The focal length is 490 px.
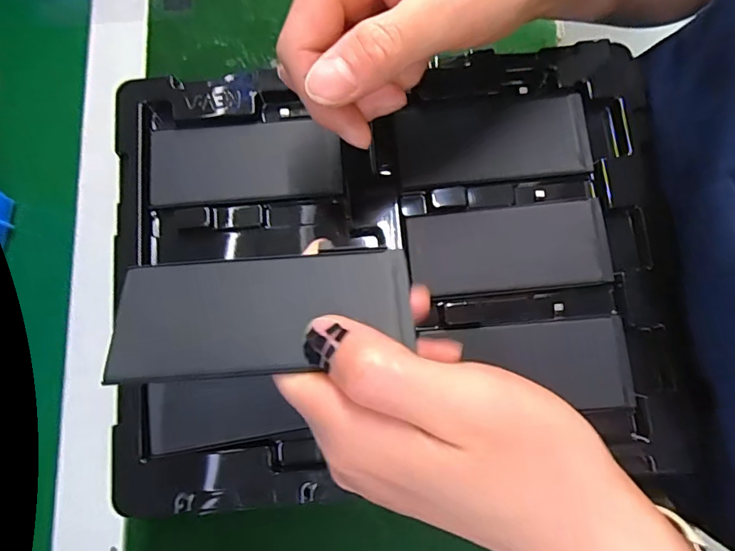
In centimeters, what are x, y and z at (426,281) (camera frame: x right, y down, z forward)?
(2.9, 0.3, 24.3)

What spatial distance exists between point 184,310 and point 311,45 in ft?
0.341

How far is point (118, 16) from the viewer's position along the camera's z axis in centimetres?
35.4

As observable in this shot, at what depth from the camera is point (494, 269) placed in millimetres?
248

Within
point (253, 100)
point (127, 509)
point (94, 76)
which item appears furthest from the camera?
point (94, 76)

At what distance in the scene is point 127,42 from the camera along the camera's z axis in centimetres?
35.0

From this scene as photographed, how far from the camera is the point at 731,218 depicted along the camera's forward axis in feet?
0.589

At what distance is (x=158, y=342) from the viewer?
162mm

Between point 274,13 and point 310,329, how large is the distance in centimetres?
29.6

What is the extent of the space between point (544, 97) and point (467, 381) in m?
0.190

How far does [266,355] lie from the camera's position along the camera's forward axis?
0.161m

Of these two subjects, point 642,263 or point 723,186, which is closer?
point 723,186

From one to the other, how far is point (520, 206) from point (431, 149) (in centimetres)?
5.4

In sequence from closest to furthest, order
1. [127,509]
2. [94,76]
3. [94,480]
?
[127,509] → [94,480] → [94,76]

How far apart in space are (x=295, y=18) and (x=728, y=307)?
0.653 feet

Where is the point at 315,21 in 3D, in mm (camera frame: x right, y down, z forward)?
(-18, -89, 174)

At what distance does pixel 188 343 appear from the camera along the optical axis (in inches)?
6.39

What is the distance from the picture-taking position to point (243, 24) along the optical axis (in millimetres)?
358

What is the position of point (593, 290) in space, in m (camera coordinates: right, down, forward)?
(0.113, 0.007, 0.246)

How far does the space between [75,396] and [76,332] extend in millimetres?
38

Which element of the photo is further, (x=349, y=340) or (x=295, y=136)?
(x=295, y=136)

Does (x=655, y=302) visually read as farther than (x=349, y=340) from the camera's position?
Yes

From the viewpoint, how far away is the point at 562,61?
0.868 ft
